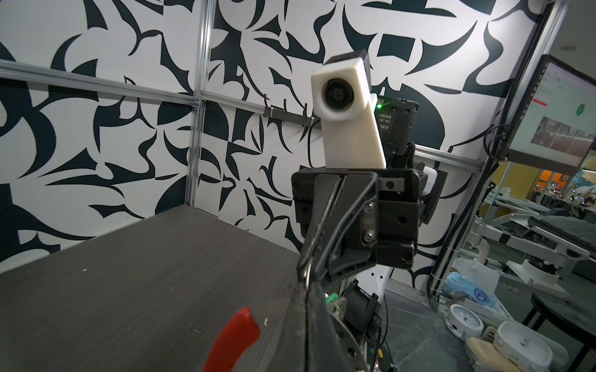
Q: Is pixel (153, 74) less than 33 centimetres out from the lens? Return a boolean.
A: False
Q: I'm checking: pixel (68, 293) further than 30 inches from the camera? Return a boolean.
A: False
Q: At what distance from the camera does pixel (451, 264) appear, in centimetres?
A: About 66.3 centimetres.
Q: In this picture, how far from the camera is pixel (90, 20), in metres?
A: About 0.501 metres.
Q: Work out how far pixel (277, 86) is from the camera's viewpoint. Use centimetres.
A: About 75.8 centimetres.
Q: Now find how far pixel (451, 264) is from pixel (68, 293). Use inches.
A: About 39.5 inches.
